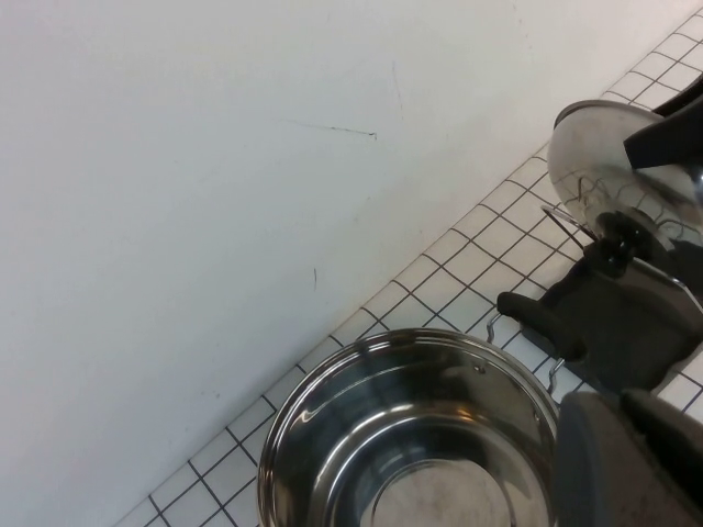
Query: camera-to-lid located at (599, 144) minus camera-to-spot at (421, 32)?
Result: -10.3 cm
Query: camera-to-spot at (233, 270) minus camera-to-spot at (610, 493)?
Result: 52.8 cm
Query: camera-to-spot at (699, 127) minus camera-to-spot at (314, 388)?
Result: -15.2 cm
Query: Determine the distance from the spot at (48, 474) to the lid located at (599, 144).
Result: 53.5 cm
